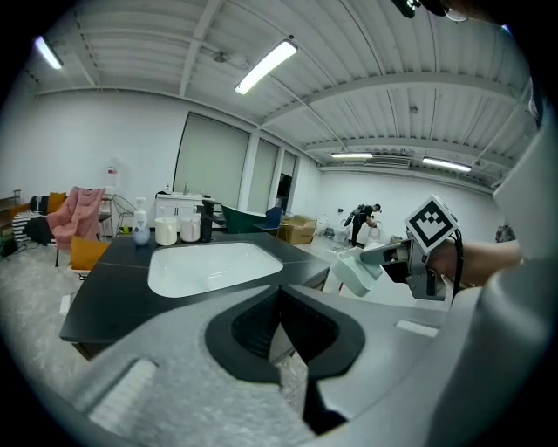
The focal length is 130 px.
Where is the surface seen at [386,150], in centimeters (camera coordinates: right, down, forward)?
(293.6, -192.7, 269.7)

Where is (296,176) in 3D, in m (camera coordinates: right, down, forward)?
(0.610, -1.558, 4.397)

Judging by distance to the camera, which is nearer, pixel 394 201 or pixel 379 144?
pixel 379 144

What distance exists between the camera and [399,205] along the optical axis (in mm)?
3095

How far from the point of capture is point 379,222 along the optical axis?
341.6 cm

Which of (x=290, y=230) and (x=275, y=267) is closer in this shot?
(x=275, y=267)

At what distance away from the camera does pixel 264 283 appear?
348 millimetres

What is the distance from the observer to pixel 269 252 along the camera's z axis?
0.57m

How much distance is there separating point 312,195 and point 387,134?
3.31m

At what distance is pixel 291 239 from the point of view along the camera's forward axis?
2967mm

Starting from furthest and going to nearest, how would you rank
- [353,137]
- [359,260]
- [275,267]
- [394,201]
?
[394,201]
[353,137]
[275,267]
[359,260]

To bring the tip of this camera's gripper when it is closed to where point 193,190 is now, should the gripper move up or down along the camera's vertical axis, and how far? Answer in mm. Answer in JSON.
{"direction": "up", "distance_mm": 721}

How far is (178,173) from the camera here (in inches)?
87.25

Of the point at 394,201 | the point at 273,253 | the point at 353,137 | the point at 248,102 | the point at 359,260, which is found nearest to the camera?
the point at 359,260

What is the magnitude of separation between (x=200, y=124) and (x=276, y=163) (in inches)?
90.58

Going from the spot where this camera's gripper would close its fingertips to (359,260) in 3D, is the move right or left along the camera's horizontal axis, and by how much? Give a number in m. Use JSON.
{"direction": "right", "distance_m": 0.164}

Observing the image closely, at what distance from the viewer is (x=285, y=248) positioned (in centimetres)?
65.7

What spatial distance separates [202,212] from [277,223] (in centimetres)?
210.0

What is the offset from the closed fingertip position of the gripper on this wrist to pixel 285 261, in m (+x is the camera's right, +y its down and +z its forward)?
(0.020, 0.107, 0.401)

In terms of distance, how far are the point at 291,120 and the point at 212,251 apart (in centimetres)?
335.1

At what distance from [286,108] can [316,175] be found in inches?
126.30

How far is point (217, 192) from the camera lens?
2886mm

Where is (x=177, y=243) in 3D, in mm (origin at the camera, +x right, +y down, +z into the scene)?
(-422, 90, 465)

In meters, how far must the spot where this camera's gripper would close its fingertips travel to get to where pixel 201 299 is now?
0.24

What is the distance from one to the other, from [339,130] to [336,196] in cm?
253.6

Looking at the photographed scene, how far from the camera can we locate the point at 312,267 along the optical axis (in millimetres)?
492
